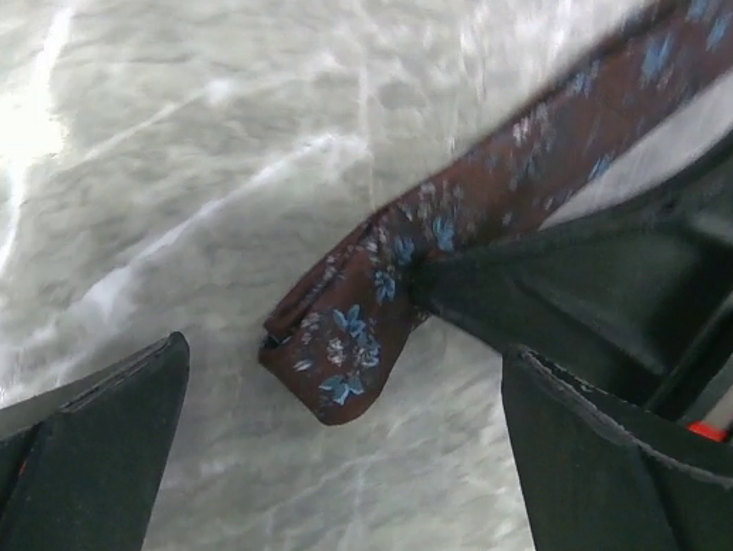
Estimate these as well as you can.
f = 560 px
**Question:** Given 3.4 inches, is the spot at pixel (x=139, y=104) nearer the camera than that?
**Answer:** no

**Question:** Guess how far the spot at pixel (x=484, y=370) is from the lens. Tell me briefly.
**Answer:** Approximately 8.5 inches.

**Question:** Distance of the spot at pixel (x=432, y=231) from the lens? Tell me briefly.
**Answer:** It's about 7.4 inches away.

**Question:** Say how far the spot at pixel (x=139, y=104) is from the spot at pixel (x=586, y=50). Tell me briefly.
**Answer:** ~6.7 inches

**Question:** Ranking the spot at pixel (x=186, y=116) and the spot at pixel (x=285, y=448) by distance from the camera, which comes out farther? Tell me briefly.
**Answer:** The spot at pixel (x=285, y=448) is further.

